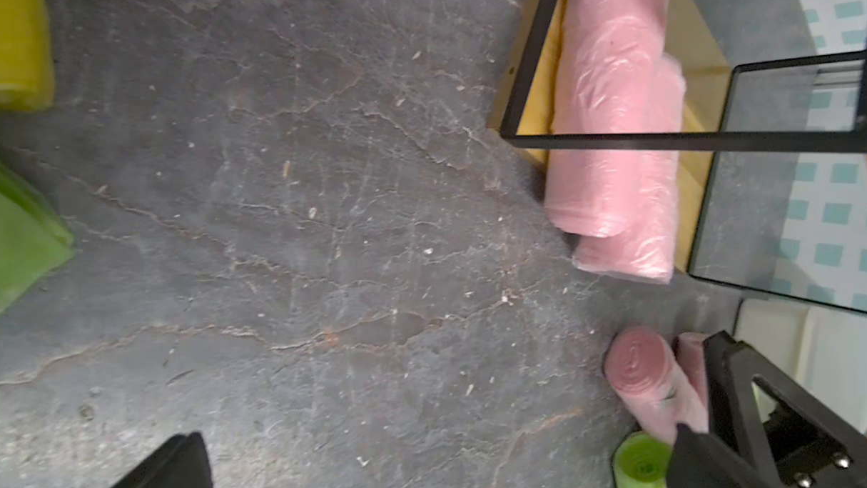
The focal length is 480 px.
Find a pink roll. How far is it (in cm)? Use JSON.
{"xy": [646, 376], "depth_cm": 35.7}
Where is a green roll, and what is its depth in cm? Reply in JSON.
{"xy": [641, 456], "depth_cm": 40.4}
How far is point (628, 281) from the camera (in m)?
0.40
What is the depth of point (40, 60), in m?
0.12
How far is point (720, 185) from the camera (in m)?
0.51
